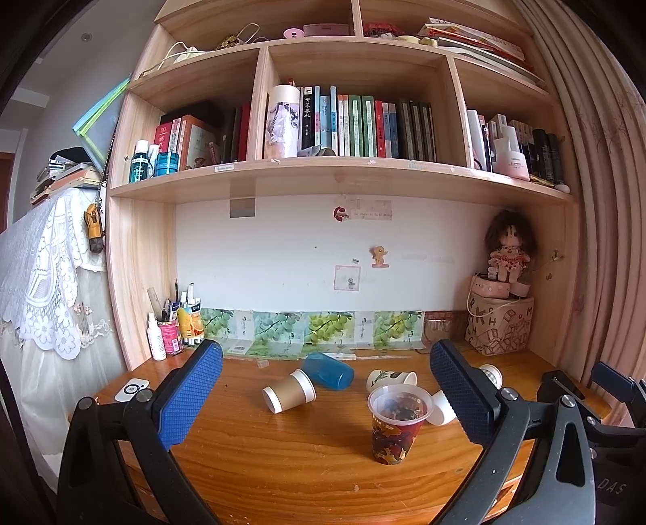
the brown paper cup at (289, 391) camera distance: 0.41 m
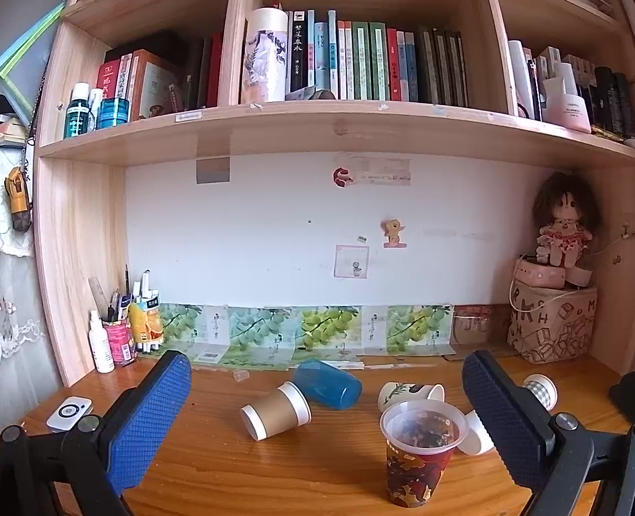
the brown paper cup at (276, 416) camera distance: 0.40 m
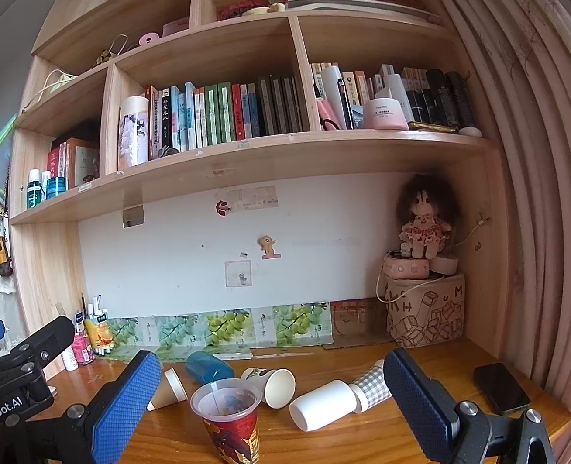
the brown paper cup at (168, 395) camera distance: 0.39 m
